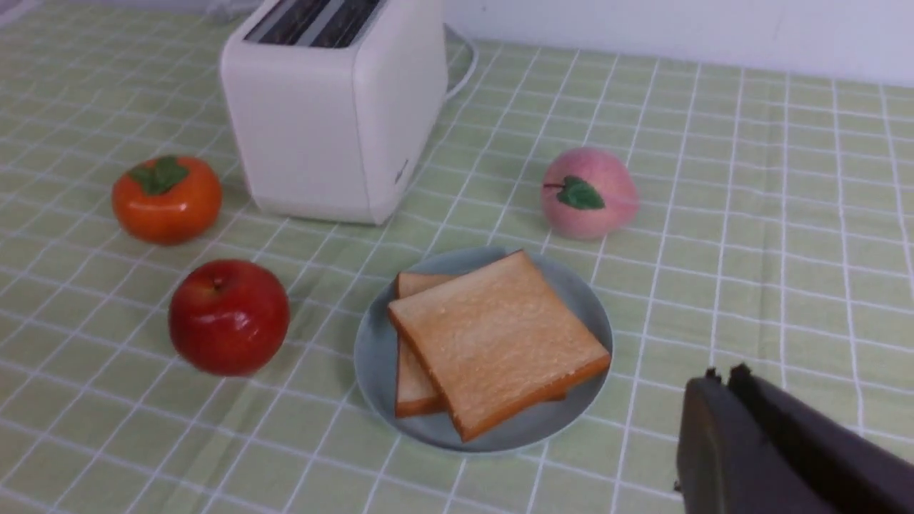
If this photo were cut into a left photo and a right photo, which one, left or right, would the orange persimmon mostly fit into?
Answer: Left
Suppose the lens faces north horizontally: is the orange persimmon more to the west or east of the image centre?
Answer: West
